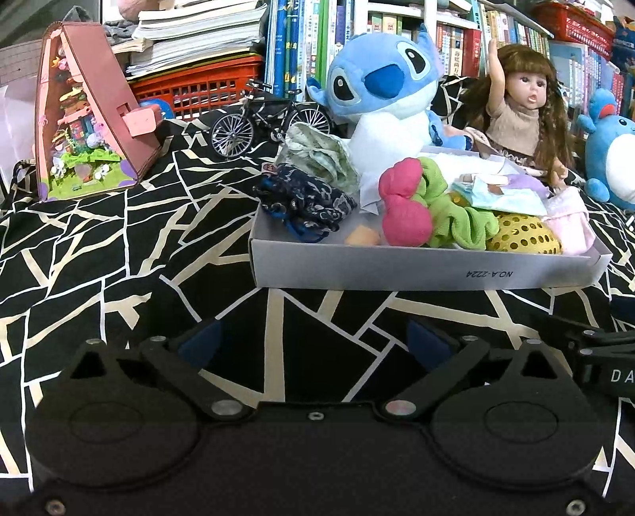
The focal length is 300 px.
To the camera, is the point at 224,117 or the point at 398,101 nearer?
the point at 398,101

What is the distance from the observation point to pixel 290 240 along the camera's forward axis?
0.20 meters

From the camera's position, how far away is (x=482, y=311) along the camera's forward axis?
0.551 ft

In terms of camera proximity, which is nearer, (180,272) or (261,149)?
(180,272)

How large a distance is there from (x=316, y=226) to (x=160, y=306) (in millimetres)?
113

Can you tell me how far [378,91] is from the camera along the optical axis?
0.30 m

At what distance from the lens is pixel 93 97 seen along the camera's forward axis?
0.783 feet

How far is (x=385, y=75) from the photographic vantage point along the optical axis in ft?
0.94

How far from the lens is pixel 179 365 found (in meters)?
0.07

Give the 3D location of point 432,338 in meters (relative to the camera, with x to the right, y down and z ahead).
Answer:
(0.046, 0.034, 0.106)

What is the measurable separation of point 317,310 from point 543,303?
0.17m

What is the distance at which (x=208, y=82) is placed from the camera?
366mm

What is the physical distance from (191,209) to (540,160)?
49.8 centimetres

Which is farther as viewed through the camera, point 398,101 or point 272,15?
point 272,15

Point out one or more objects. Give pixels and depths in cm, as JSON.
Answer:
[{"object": "grey box", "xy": [428, 273], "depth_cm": 17.3}]

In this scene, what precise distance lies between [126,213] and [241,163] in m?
0.17

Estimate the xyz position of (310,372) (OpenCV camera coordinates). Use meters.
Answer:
(-0.003, 0.060, 0.138)

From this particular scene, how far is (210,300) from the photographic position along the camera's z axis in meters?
0.17
